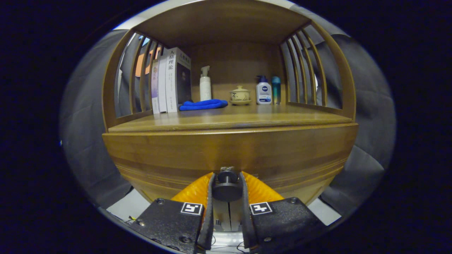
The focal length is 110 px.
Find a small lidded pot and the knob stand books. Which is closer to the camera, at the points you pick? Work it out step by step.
Small lidded pot: at (240, 95), depth: about 38.0 cm
Knob stand books: at (171, 81), depth: about 29.3 cm
Depths: 29.3 < 38.0
Answer: knob stand books
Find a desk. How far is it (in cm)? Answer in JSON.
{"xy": [229, 121], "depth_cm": 13.6}
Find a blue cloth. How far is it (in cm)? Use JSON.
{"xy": [203, 104], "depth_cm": 33.3}
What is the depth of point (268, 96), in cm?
41.7
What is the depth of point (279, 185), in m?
0.149
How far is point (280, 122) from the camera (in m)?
0.130
